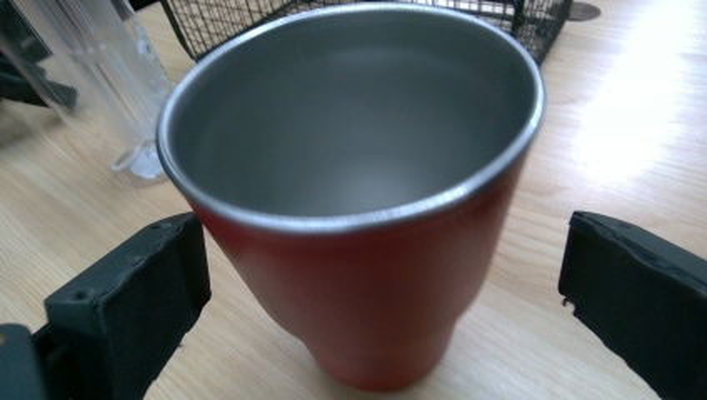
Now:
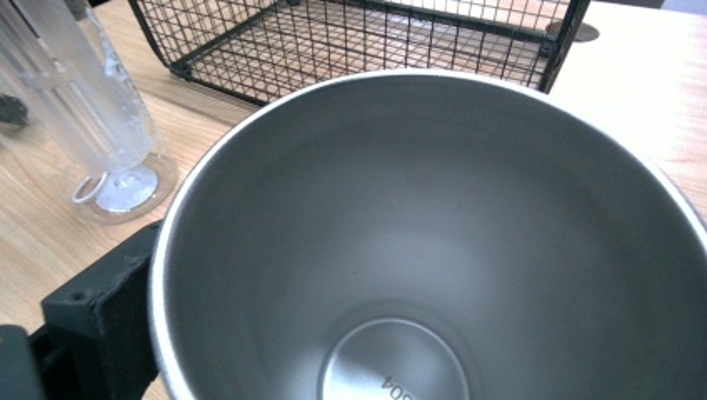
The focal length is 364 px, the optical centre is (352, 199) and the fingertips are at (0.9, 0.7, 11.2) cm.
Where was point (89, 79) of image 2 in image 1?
[125, 56]
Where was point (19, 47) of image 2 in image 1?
[71, 30]
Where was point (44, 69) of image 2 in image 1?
[89, 45]
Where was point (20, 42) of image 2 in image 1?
[73, 26]
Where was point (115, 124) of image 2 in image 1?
[145, 95]
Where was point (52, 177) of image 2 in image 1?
[96, 150]
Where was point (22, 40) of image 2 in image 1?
[75, 25]
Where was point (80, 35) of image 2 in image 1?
[120, 23]
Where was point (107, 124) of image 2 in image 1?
[139, 95]
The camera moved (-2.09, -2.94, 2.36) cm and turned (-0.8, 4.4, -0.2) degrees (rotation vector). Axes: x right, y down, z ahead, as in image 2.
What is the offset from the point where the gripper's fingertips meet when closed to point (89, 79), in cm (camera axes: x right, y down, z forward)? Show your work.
In image 1: (125, 56)
Lens distortion: small
Without the rotation = (125, 56) rotated by (0.8, -4.4, 0.2) degrees = (83, 41)
Parallax in y = 41 - 79 = -38 px
Pixels from centre = 41 - 199 = -158 px
Depth = (focal length * move down - pixels from centre * move ahead) / parallax = (364 * (-2.94) - (-158) * 2.36) / (-38) = (-1070.16 - (-372.88)) / (-38) = -697.28 / (-38) = 18.3 cm
Right of the camera: about -13.4 cm
Down from the camera: about -6.1 cm
Offset = (right, down, depth) - fingertips = (-13.4, -6.1, 18.3) - (0.9, 0.7, 11.2) = (-14.3, -6.8, 7.1) cm
Between the fingers? no
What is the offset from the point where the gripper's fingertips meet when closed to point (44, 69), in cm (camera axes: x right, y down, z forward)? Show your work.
In image 1: (89, 45)
Lens distortion: small
Without the rotation = (89, 45) rotated by (0.8, -4.4, 0.2) degrees = (43, 28)
Parallax in y = 28 - 69 = -41 px
Pixels from centre = 28 - 199 = -171 px
Depth = (focal length * move down - pixels from centre * move ahead) / parallax = (364 * (-2.94) - (-171) * 2.36) / (-41) = (-1070.16 - (-403.56)) / (-41) = -666.6 / (-41) = 16.3 cm
Right of the camera: about -14.0 cm
Down from the camera: about -5.9 cm
Offset = (right, down, depth) - fingertips = (-14.0, -5.9, 16.3) - (0.9, 0.7, 11.2) = (-14.9, -6.6, 5.1) cm
Between the fingers? no
